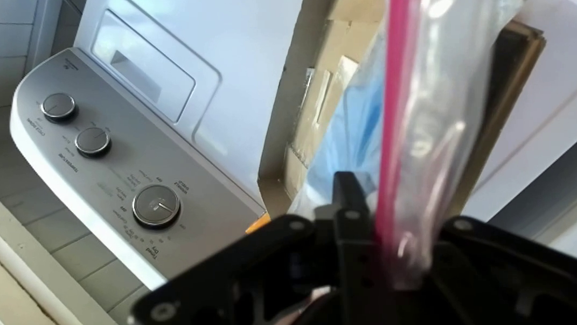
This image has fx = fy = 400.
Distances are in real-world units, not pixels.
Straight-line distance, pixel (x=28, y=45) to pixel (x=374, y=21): 0.856 metres.
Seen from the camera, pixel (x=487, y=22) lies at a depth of 0.108 metres.
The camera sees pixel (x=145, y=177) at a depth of 0.618 metres.
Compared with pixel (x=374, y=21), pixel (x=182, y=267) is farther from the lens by 0.236 metres.
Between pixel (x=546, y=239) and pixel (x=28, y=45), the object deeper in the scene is pixel (x=28, y=45).
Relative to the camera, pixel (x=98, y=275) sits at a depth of 0.787 metres.
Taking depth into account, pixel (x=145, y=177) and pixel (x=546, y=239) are 0.566 metres apart.
